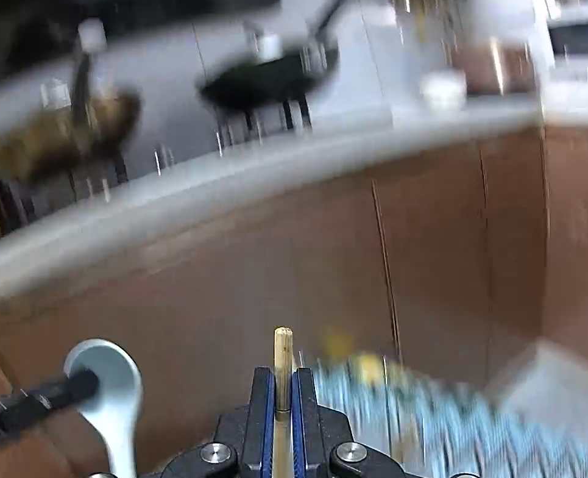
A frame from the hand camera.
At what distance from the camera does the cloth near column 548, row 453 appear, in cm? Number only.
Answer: 29.4
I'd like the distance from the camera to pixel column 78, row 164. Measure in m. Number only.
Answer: 0.559
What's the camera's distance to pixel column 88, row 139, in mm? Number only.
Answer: 525
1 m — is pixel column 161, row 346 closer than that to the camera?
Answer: yes
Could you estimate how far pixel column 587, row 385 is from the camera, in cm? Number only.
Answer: 79.2
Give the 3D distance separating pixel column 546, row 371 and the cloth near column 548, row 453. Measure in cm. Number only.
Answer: 83.5
